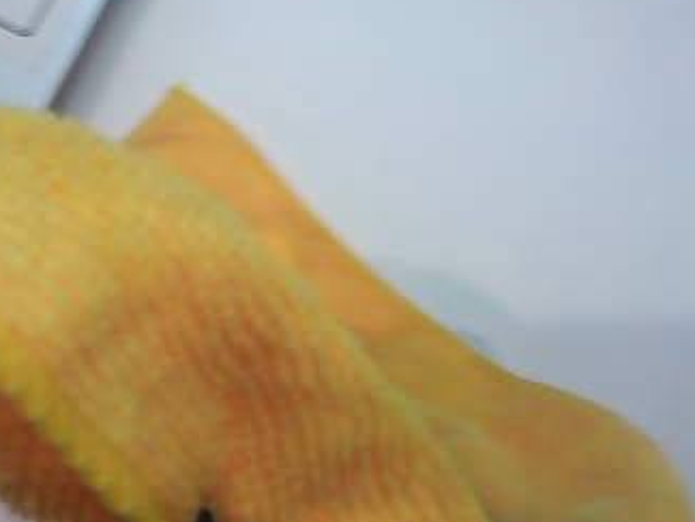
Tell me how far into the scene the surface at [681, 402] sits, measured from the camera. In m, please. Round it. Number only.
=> 0.30
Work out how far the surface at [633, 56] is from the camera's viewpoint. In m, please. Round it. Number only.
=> 0.32
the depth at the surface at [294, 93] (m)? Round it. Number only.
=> 0.30
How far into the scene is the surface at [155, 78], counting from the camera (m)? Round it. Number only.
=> 0.30
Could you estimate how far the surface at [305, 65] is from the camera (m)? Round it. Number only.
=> 0.30
